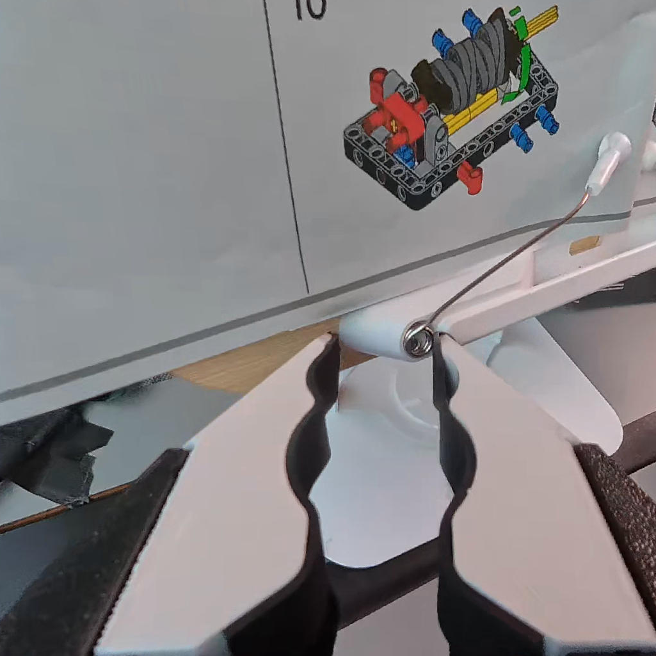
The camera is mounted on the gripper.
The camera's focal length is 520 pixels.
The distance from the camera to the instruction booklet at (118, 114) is 10.9 cm.
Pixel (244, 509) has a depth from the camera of 8.1 cm.
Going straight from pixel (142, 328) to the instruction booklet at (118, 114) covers 4.2 cm.
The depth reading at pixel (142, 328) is 12.4 cm.
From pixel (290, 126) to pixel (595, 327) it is 35.5 cm.
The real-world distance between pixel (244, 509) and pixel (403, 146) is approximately 9.7 cm.
